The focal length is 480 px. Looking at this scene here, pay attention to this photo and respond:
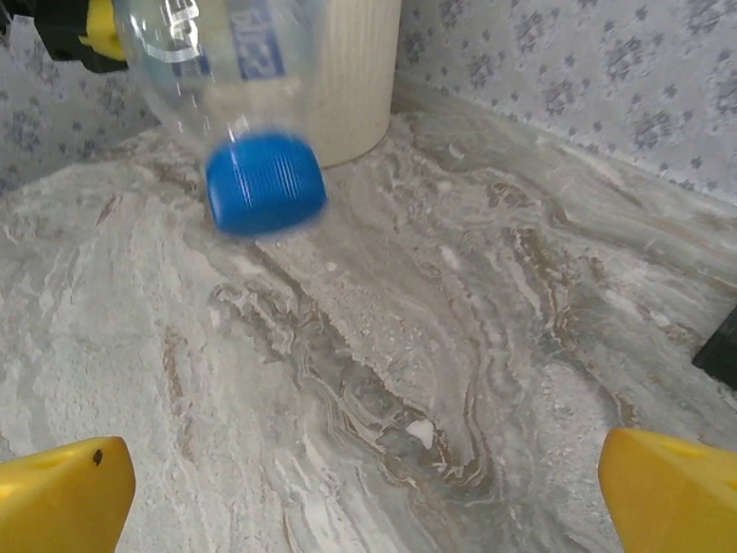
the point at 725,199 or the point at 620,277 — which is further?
the point at 725,199

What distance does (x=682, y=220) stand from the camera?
1.627ft

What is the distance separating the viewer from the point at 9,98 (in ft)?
1.766

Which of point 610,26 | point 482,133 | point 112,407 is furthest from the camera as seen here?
point 482,133

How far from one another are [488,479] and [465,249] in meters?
0.220

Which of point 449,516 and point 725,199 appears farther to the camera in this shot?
point 725,199

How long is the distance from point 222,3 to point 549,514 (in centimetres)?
32.8

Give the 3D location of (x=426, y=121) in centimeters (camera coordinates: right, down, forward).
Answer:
(7.6, -20.5, 62.9)

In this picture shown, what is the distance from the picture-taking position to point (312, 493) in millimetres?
314

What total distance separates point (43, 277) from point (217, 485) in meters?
0.282

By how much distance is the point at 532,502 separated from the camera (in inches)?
12.22

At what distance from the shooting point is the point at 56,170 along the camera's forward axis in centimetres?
61.7

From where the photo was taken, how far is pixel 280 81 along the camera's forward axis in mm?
136

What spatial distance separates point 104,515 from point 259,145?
8.9 centimetres

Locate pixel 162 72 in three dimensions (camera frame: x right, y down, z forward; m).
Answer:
(-0.060, -0.060, 0.138)

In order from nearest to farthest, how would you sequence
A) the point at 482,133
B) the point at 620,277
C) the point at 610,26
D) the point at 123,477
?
the point at 123,477, the point at 620,277, the point at 610,26, the point at 482,133

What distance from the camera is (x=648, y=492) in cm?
8.0

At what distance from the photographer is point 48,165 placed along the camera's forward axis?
60.6 cm

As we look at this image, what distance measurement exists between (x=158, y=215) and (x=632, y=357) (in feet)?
1.553

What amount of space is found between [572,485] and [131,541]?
288mm

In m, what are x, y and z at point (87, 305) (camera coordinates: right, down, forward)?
(-0.254, 0.026, 0.423)

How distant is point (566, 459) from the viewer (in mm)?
329

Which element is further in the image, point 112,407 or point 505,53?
point 505,53
